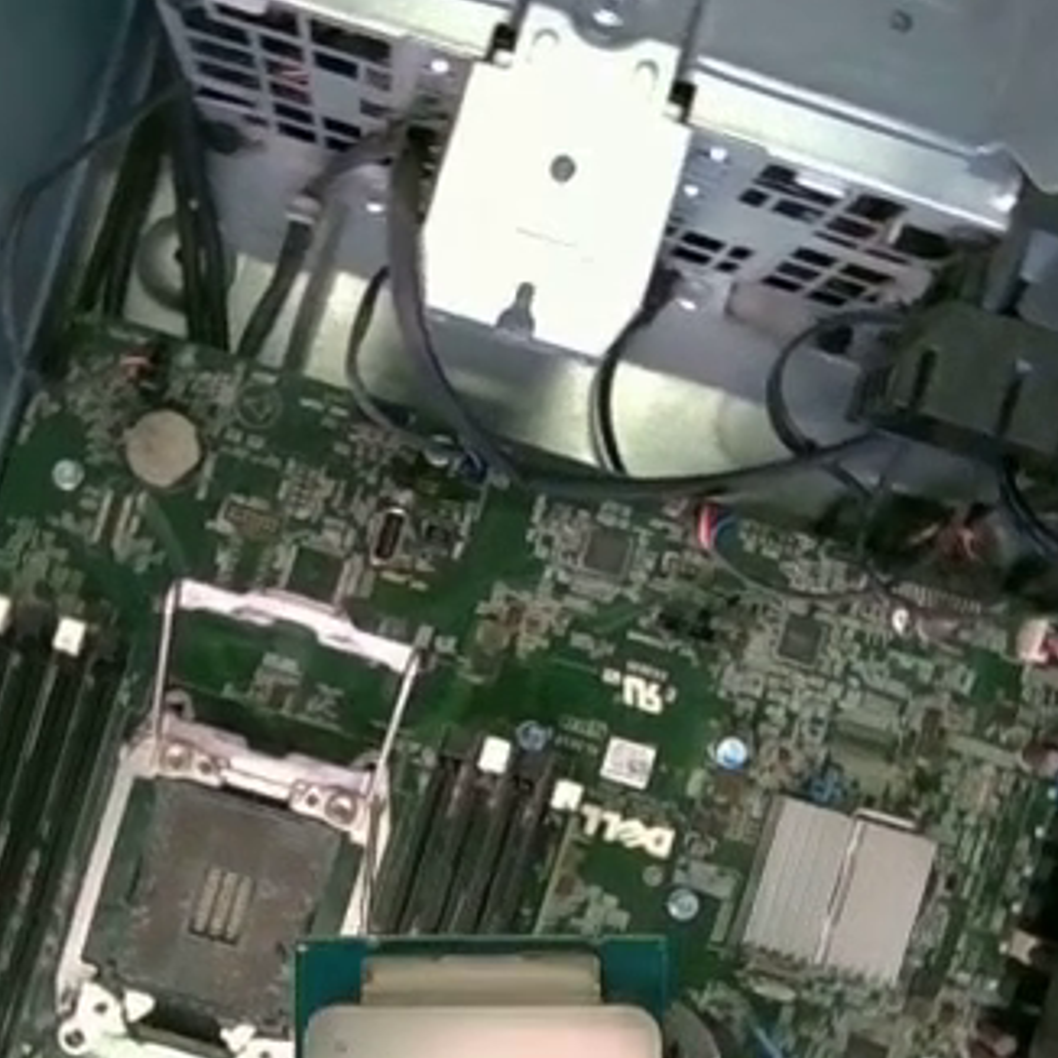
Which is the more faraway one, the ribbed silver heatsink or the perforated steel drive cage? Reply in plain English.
The ribbed silver heatsink, it's more distant.

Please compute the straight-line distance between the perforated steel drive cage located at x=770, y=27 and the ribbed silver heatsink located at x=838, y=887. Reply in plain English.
Around 215mm.

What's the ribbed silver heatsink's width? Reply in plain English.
45mm or so.

